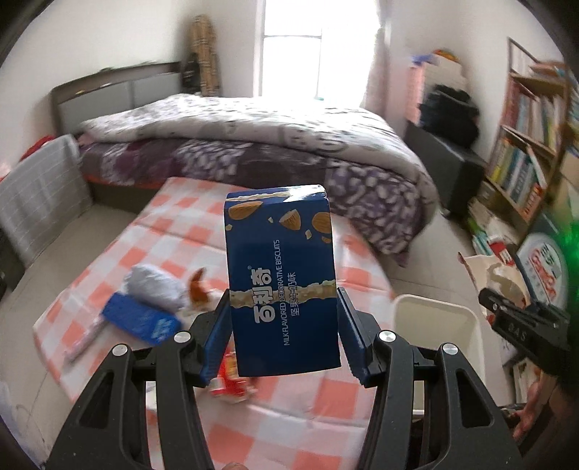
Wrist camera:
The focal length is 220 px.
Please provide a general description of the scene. The photo shows a bedroom in which a black gripper holds a box above a table with a checked cover and several packaged items on it. Behind the table is a bed with patterned bedding in front of a bright window. A bookcase stands on the right, and a white bin is on the floor beside the table.
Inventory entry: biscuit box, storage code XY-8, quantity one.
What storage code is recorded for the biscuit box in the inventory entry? XY-8
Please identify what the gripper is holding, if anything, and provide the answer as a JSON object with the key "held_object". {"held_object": "blue biscuit box"}
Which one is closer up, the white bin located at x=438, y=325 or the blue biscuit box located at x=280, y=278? the blue biscuit box
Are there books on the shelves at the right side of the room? Yes, there are books on the shelves.
